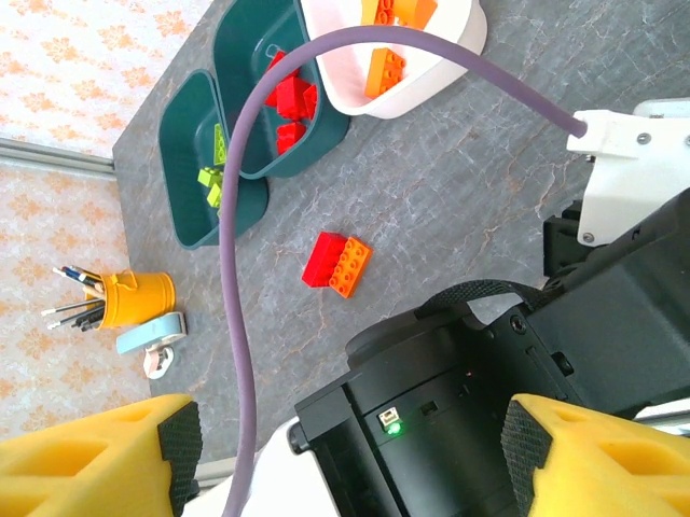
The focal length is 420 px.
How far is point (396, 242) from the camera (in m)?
0.446
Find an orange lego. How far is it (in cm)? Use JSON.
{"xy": [356, 255], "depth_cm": 46.6}
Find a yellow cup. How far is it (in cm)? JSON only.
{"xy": [137, 296], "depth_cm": 69.5}
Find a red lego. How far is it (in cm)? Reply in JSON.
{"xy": [329, 247], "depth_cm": 46.9}
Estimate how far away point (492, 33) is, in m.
0.384
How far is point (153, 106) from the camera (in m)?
0.821
